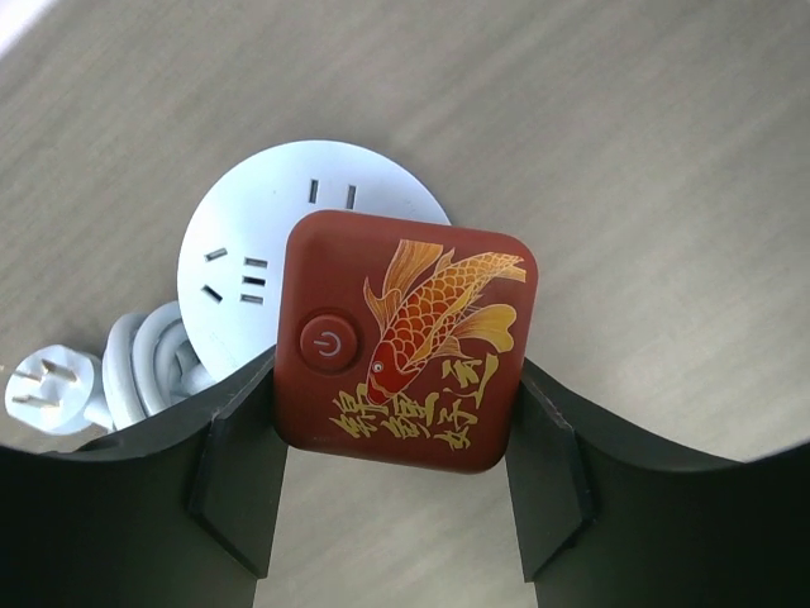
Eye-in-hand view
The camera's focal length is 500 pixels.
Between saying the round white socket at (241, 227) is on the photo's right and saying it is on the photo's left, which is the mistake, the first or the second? The first.
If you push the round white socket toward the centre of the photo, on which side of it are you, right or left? Left.
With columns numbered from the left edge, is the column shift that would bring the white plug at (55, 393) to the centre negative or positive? Positive.
